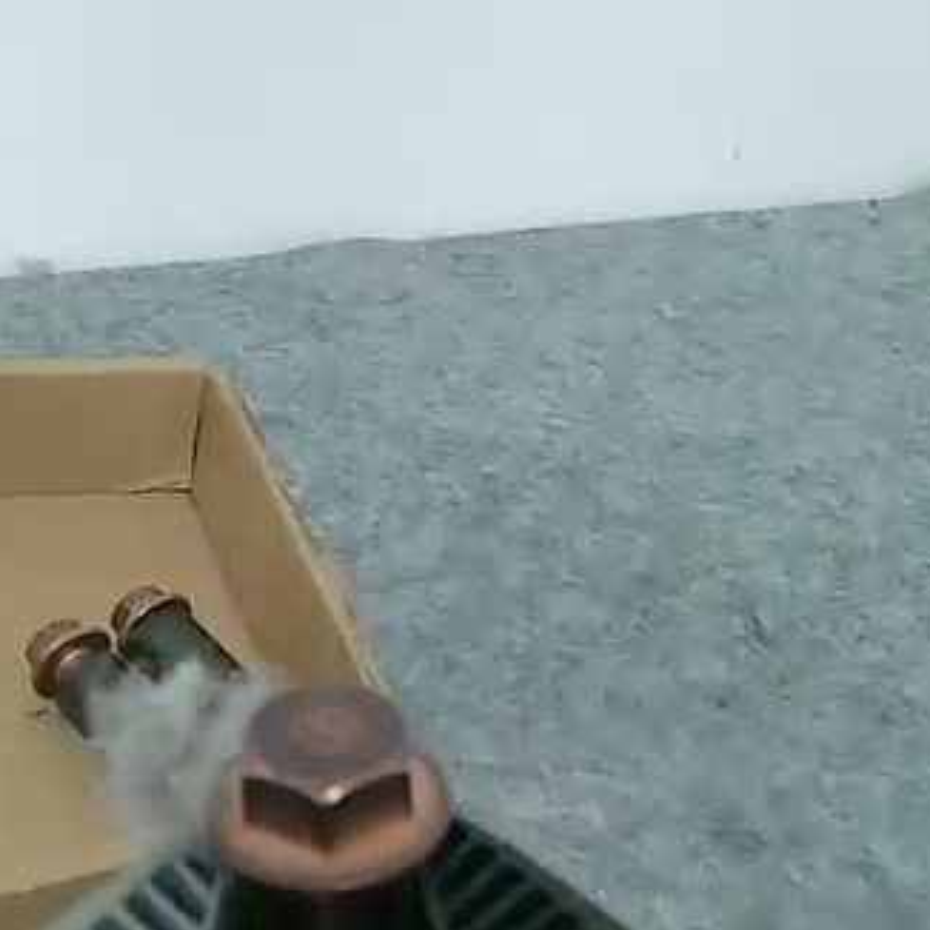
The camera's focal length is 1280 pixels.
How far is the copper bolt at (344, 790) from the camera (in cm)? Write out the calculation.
Real size ≈ 2.2 cm
Endpoints: (218, 790), (446, 790)
Size in the image = 446 − 218 = 228 px
Distance = focal length × real size ÷ size in the image = 1280 × 2.2 ÷ 228 = 12.4 cm
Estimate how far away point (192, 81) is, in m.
0.52
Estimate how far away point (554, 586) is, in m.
0.47
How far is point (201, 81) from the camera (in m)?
0.52
